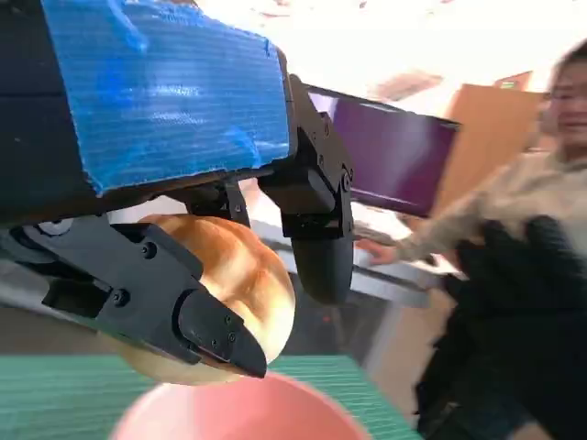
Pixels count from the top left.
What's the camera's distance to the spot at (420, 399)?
99.0 cm
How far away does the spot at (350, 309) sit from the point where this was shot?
149.3 cm
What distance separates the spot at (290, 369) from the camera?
50.8 cm
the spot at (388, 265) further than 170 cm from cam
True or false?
false
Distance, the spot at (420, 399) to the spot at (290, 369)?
66.3 cm
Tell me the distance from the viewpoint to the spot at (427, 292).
116.0 cm
